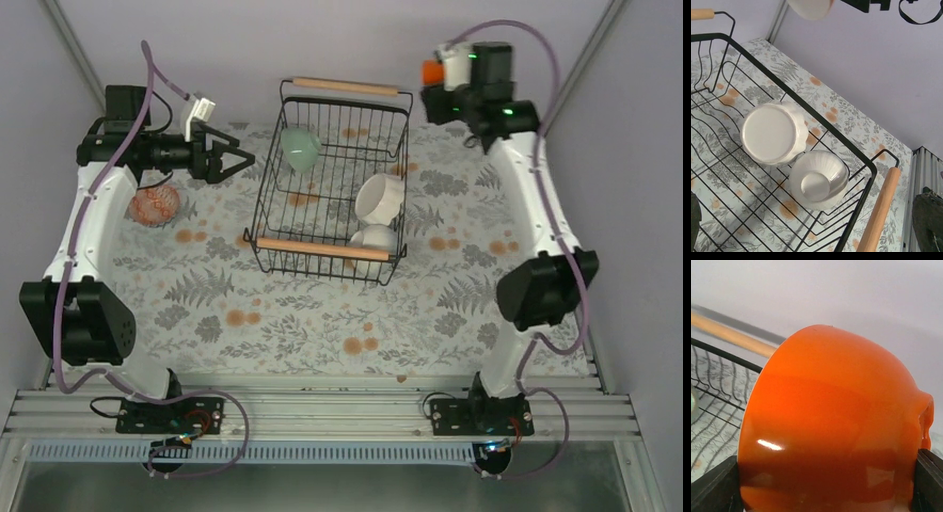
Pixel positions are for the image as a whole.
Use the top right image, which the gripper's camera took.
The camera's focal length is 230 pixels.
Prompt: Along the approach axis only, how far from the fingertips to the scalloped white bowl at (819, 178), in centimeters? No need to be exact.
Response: 25 cm

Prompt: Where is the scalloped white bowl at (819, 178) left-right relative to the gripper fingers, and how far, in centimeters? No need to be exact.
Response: 3 cm right

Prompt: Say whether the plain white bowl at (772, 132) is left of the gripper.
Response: yes

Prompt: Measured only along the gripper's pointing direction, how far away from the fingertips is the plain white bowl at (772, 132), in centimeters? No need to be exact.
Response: 32 cm

